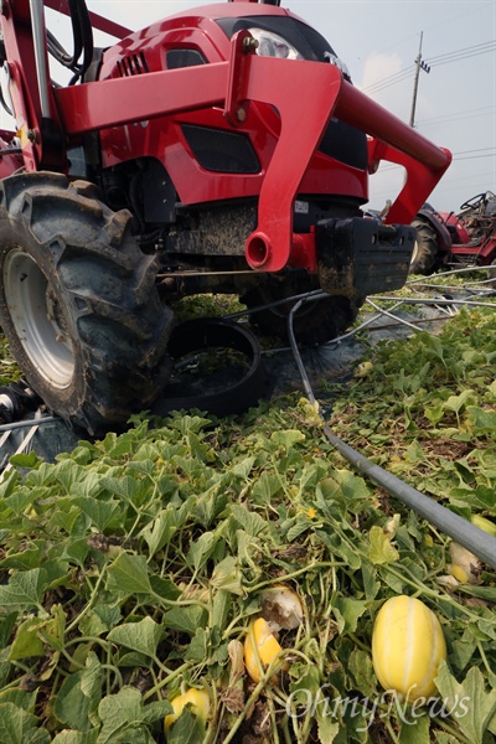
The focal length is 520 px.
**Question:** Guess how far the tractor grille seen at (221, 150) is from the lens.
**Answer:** About 197 centimeters.

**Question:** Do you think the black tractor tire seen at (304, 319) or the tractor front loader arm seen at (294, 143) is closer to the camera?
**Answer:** The tractor front loader arm, it seems.

